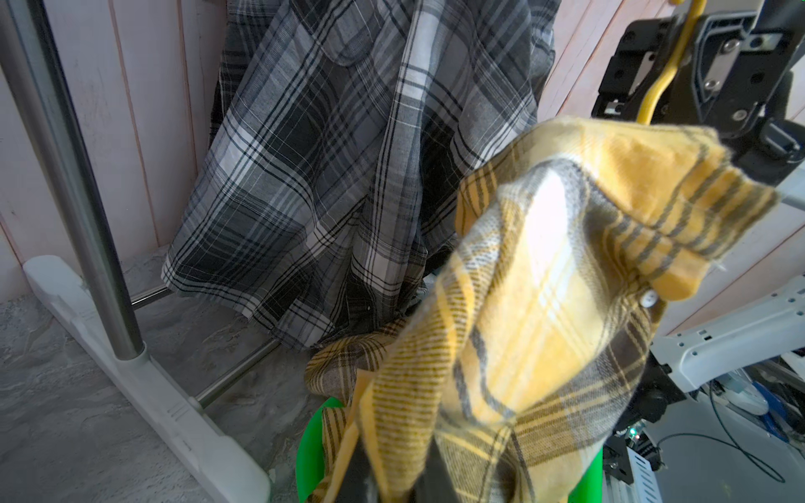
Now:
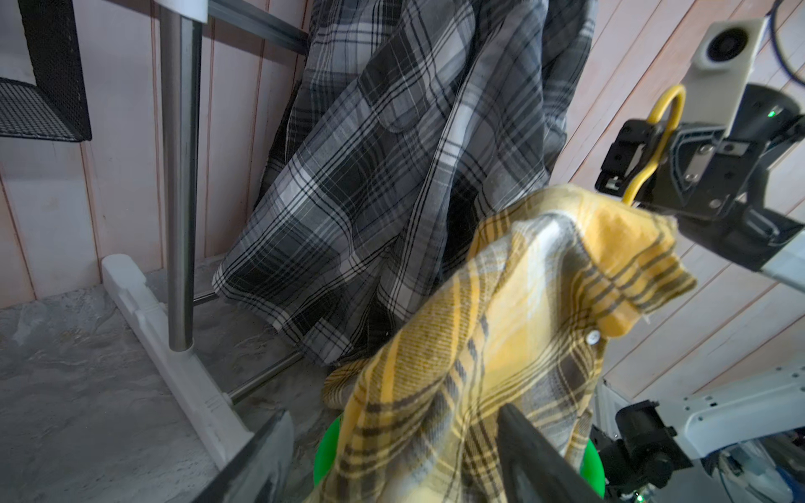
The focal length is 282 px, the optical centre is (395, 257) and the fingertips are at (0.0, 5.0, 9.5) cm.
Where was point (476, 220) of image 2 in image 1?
[454, 169]
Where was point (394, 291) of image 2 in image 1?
[368, 262]
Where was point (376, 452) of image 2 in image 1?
out of view
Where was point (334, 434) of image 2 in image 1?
[317, 428]
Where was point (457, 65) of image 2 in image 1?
out of view
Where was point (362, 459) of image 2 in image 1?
out of view
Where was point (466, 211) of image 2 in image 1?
[442, 158]
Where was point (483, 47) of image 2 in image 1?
out of view
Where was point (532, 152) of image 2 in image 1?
[516, 69]
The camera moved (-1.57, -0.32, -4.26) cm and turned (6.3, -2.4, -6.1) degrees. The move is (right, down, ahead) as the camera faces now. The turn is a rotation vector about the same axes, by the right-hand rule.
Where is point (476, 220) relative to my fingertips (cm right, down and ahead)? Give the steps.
Same point in image 1: (454, 169)
Lens distortion: small, but non-square pixels can throw off triangulation
Estimated depth ≈ 27.6 cm
Right of the camera ≈ 7.9 cm
Down from the camera ≈ -3.4 cm
Offset = (right, down, depth) − fingertips = (7.9, -3.4, 27.6) − (0.0, 5.0, 9.5) = (7.9, -8.4, 18.1) cm
Between the fingers? no
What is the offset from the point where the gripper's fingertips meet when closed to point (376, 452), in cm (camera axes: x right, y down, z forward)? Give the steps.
Same point in image 1: out of view, so can't triangulate
Estimated depth ≈ 10.4 cm
Right of the camera ≈ -0.7 cm
Down from the camera ≈ 6.7 cm
Offset = (right, down, depth) − fingertips = (-0.7, 6.7, 10.4) − (0.0, 5.0, 9.5) = (-0.7, 1.7, 0.9) cm
Between the fingers? no
